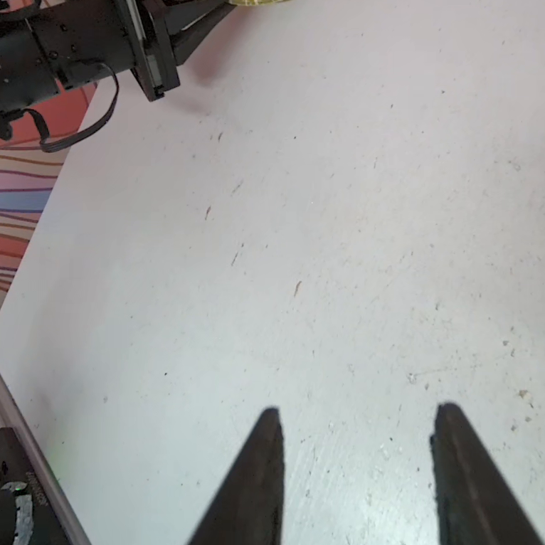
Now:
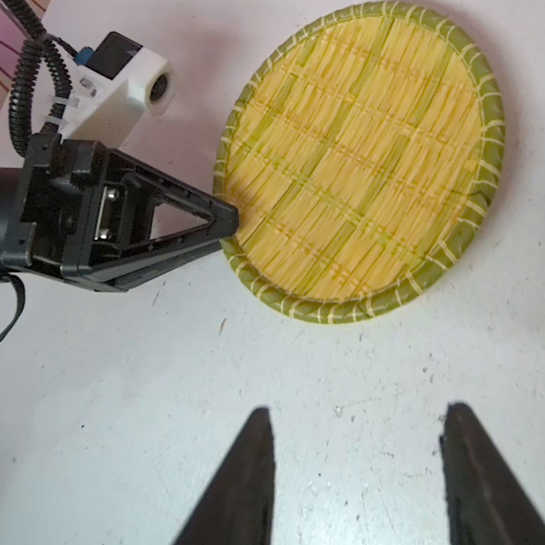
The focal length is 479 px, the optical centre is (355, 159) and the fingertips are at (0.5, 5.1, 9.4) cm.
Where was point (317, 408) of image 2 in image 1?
[390, 374]
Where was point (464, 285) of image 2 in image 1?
out of view
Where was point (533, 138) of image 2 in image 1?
out of view
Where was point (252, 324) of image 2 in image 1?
[327, 287]
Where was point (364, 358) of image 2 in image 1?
[440, 327]
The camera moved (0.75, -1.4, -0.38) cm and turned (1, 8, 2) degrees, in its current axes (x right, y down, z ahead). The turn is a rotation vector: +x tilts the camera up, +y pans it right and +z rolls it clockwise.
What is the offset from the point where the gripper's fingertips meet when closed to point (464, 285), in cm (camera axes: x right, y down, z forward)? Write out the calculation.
Same point in image 1: out of view, so can't triangulate
Depth by eye ≈ 24.1 cm
Right of the camera ≈ 5.5 cm
Down from the camera ≈ 5.9 cm
From the fingertips = (right, down, depth) − fingertips = (5.5, 5.9, 24.1) − (0.5, 5.1, 9.4) = (5.0, 0.8, 14.7) cm
Between the fingers? no
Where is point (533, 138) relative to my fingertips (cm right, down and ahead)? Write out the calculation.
Same point in image 1: out of view, so can't triangulate
Depth by eye ≈ 24.8 cm
Right of the camera = (x − centre x) × depth ÷ focal length = (533 − 355) × 24.8 ÷ 479 = 9.2 cm
Down from the camera = (y − centre y) × depth ÷ focal length = (138 − 159) × 24.8 ÷ 479 = -1.1 cm
From the fingertips = (right, down, depth) − fingertips = (9.2, -1.1, 24.8) − (0.5, 5.1, 9.4) = (8.7, -6.2, 15.4) cm
Between the fingers? no
